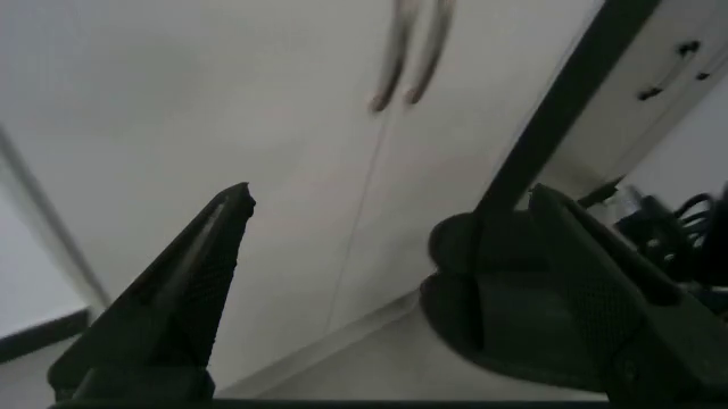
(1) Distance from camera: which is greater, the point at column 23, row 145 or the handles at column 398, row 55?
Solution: the handles at column 398, row 55
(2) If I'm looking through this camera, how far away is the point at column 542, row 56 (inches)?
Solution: 19.0 inches
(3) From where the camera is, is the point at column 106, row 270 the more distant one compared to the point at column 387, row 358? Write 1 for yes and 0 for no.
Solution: 0
